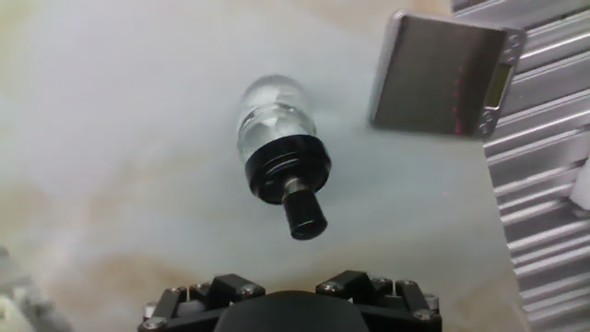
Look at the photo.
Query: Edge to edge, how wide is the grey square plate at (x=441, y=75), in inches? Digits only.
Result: 5
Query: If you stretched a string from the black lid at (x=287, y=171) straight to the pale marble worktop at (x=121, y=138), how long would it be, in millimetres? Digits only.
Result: 203
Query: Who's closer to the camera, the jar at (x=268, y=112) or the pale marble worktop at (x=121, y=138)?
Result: jar
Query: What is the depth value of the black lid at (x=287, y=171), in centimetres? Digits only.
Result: 29
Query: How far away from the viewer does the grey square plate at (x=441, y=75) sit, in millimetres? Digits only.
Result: 386
